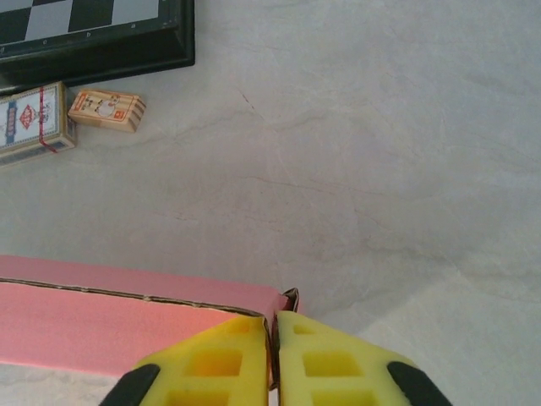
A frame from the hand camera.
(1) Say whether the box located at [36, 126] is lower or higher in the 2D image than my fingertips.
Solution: In the 2D image, the box located at [36, 126] appears higher than the fingertips.
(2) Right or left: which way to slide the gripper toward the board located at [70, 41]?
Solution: Pretty sure it's left.
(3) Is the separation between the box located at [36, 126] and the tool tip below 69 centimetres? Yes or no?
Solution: yes
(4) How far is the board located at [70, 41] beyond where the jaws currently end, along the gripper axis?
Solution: 240 millimetres ahead.
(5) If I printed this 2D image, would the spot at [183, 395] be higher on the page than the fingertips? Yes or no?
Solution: No.
